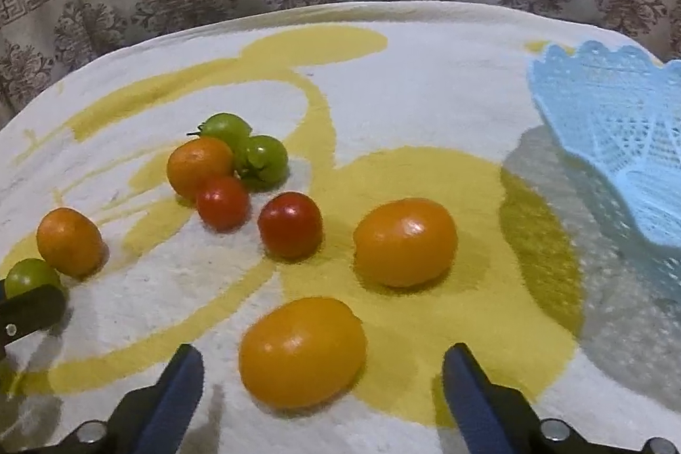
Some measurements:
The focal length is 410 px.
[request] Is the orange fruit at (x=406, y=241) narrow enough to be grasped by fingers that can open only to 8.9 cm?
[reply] yes
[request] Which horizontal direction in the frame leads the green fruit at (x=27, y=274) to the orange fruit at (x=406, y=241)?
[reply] right
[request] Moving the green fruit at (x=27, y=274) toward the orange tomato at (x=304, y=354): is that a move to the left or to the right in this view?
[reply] right
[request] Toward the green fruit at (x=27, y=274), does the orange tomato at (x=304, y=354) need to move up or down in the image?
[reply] up
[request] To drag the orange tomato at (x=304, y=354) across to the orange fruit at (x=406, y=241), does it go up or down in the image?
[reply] up
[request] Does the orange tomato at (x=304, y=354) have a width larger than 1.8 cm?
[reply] yes
